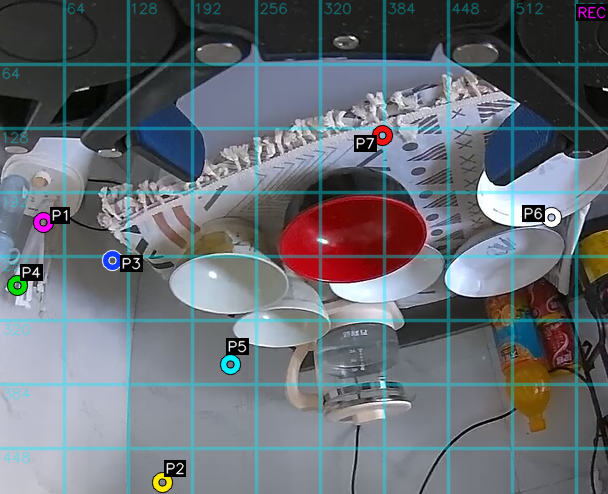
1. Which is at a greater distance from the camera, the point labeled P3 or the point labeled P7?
the point labeled P3
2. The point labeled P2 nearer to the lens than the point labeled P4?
no
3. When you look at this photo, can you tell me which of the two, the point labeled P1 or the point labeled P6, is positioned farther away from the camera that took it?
the point labeled P1
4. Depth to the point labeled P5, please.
1071 mm
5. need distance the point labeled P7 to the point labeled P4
778 mm
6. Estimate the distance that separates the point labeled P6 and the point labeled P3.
1230 mm
